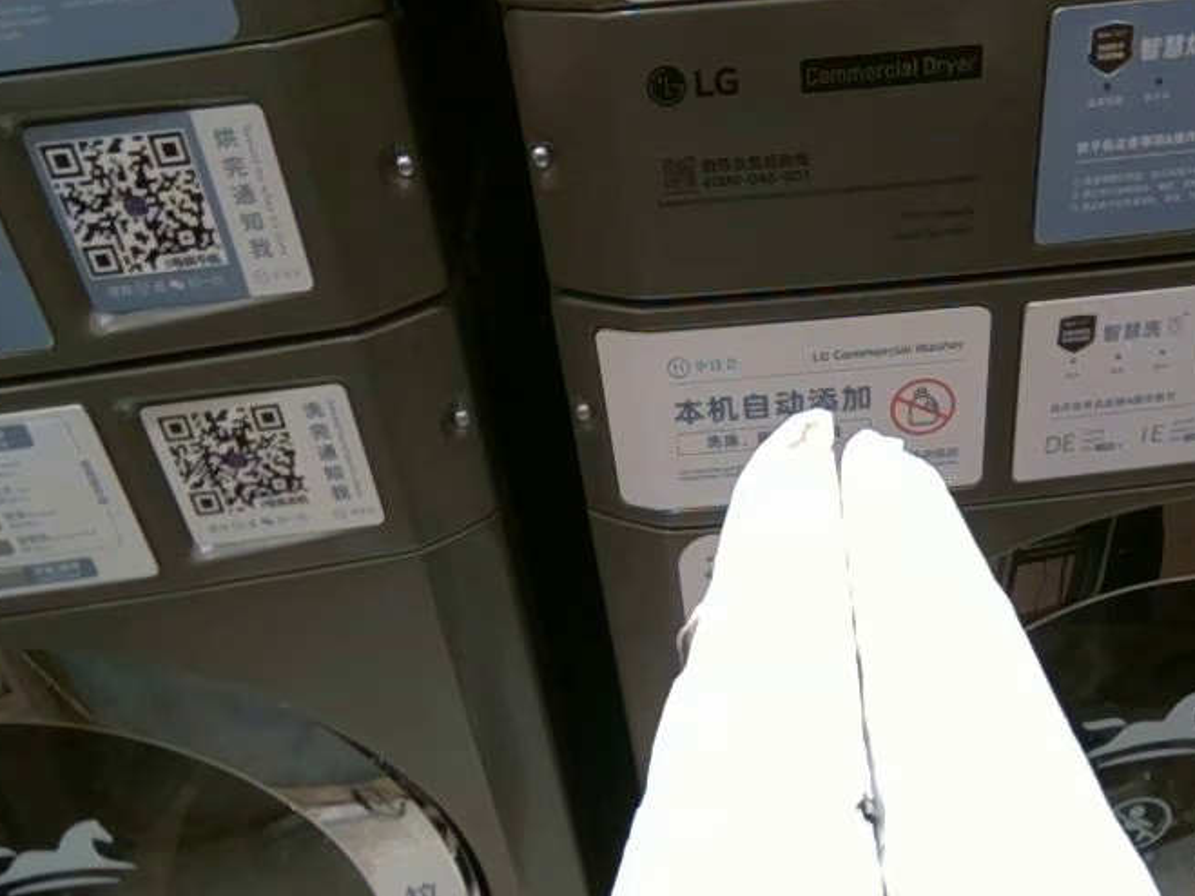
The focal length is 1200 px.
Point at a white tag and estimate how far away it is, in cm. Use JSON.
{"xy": [706, 385], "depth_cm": 58.9}
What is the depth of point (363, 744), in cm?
72.5
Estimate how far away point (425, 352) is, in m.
0.589
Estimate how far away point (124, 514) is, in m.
0.598
